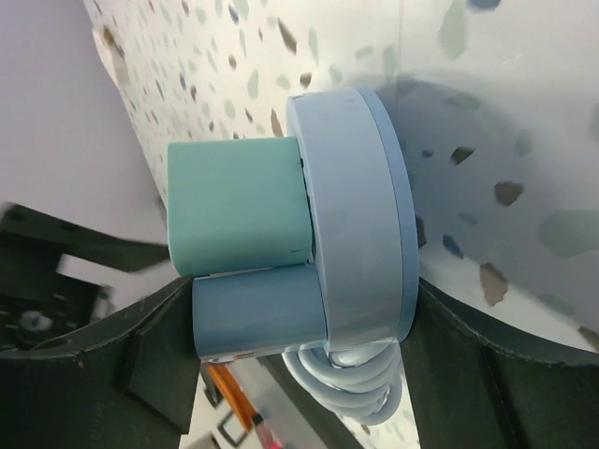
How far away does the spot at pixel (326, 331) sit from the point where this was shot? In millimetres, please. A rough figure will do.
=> 117
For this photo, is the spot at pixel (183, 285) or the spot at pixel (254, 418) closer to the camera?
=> spot at pixel (183, 285)
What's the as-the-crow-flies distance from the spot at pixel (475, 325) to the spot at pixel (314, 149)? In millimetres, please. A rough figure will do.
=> 65
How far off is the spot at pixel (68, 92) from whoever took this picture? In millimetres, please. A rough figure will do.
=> 606
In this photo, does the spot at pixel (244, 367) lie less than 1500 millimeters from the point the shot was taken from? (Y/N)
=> Y
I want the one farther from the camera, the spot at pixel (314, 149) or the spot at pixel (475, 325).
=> spot at pixel (314, 149)
